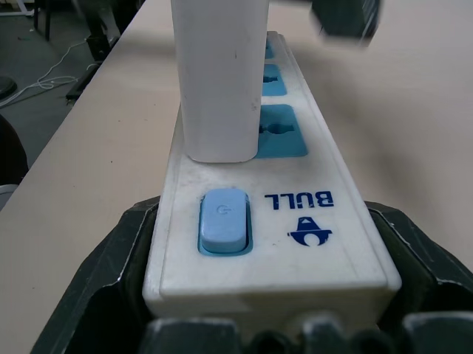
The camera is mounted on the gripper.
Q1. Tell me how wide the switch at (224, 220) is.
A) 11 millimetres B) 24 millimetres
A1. A) 11 millimetres

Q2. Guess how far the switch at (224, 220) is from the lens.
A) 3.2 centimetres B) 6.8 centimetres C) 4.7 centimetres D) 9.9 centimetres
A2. B) 6.8 centimetres

